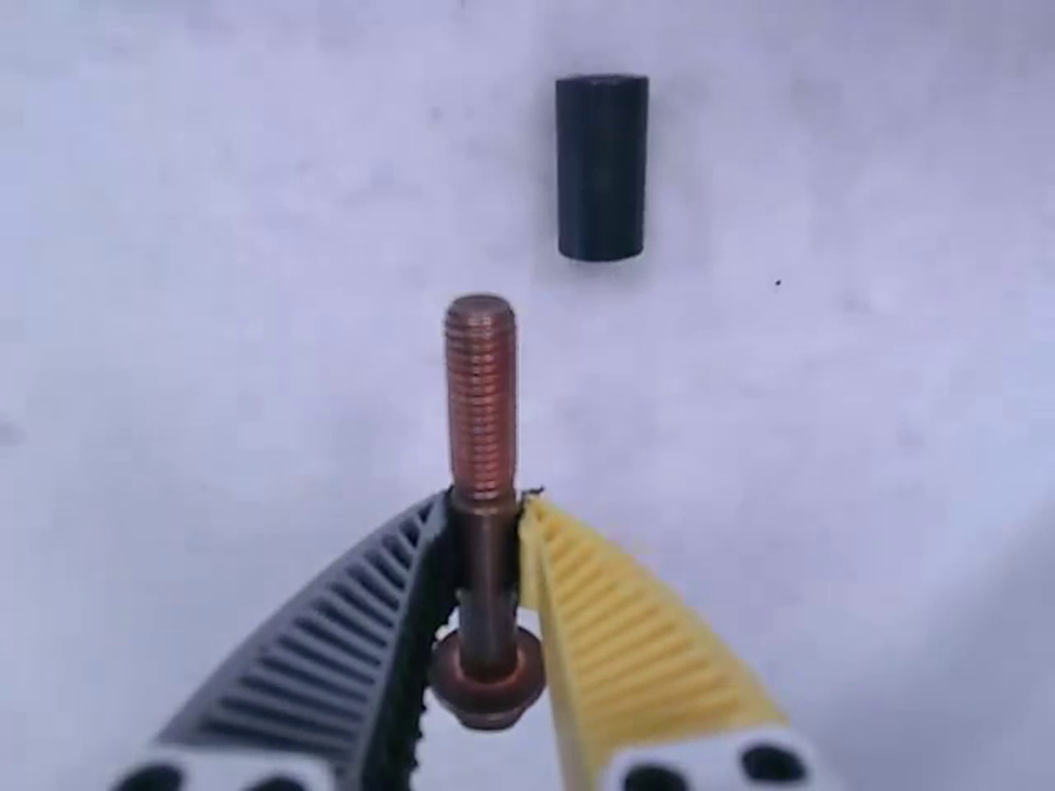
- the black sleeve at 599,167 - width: 1.8 cm
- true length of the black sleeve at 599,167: 3.5 cm
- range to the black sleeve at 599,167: 14.5 cm
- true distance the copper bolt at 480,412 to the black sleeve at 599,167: 6.5 cm
